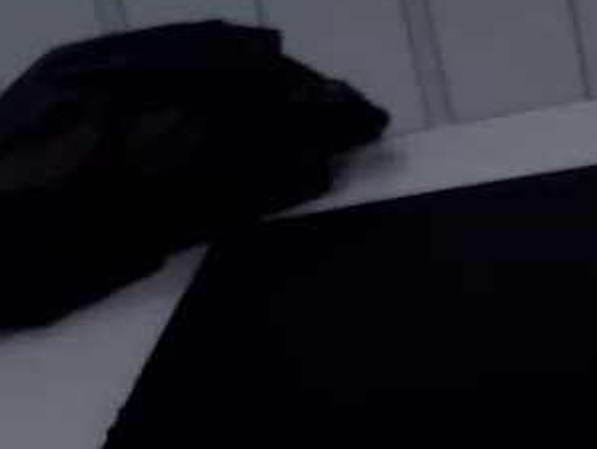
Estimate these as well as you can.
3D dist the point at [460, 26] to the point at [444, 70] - 16 cm
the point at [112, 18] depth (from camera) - 372 cm
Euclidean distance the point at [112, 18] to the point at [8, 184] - 300 cm
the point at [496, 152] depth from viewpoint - 101 cm
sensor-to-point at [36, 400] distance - 74 cm
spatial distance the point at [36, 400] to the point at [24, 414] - 2 cm
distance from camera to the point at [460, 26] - 358 cm
